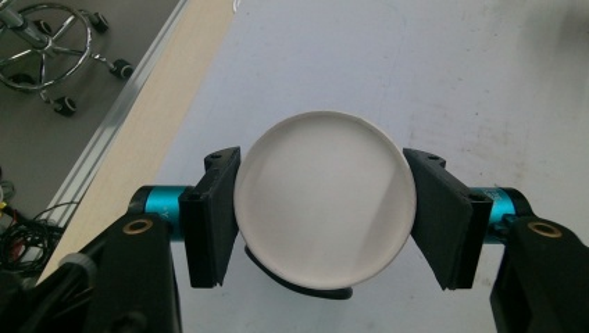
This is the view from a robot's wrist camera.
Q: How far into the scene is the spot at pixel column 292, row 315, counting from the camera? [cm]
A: About 28.1 cm from the camera.
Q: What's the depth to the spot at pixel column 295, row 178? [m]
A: Depth: 0.097 m.
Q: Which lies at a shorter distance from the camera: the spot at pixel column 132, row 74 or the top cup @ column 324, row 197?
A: The top cup @ column 324, row 197, I think.
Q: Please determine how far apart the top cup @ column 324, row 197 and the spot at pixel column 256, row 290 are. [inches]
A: Looks like 8.9 in.
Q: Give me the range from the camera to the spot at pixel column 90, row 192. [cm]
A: The depth is 33.9 cm.
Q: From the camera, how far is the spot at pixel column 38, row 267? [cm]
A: I'd say 89.2 cm.
